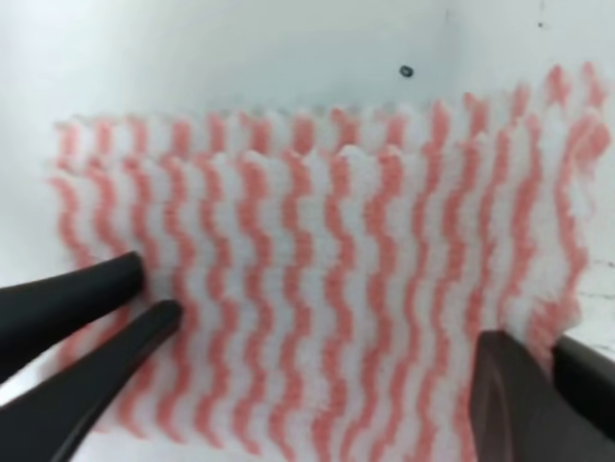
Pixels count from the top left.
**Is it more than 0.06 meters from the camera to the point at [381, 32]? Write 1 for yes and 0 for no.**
1

